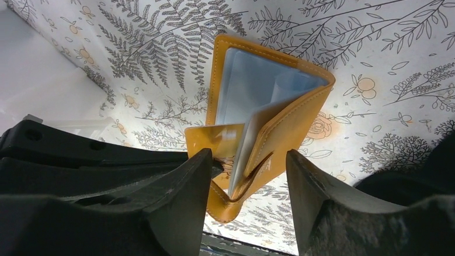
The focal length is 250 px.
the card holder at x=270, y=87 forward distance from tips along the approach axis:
2 inches
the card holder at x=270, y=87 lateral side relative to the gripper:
right
